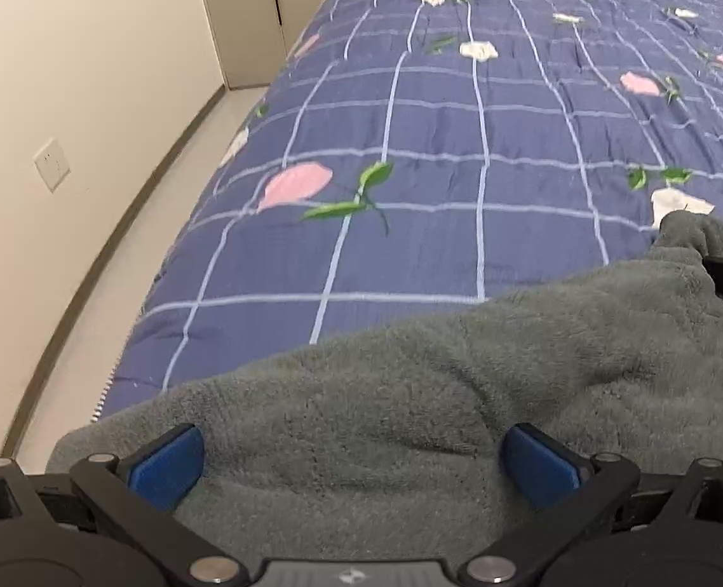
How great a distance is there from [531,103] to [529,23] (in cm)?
25.5

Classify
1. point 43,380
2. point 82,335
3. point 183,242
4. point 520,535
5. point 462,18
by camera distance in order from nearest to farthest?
point 520,535 → point 183,242 → point 462,18 → point 43,380 → point 82,335

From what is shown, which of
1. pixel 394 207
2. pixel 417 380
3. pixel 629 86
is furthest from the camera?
pixel 629 86

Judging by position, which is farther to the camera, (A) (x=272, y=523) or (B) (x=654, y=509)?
(A) (x=272, y=523)

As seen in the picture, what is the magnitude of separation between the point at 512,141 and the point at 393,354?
0.721 feet

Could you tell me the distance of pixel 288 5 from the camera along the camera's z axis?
4.668 ft

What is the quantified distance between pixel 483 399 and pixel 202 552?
0.096 metres

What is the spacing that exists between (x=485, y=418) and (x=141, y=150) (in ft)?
4.401

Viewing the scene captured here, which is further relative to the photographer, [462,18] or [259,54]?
[259,54]

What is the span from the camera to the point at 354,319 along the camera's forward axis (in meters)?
0.200

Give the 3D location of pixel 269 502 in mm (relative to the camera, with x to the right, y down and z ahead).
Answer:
(-26, 58, 120)

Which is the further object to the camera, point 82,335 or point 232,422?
point 82,335

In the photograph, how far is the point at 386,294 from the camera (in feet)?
0.682

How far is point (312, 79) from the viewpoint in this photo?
0.407 meters

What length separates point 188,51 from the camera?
4.528 feet

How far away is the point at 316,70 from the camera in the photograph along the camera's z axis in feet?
1.392

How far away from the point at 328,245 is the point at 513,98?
223mm

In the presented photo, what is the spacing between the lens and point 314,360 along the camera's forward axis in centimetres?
14.6

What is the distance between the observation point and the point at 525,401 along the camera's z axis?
0.136 meters

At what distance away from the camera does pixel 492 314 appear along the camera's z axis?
155 mm

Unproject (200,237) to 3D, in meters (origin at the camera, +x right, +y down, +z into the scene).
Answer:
(-0.095, -0.034, 0.267)

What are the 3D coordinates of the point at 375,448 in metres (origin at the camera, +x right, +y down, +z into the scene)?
(0.004, 0.044, 0.129)

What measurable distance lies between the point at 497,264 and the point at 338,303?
7.8 centimetres
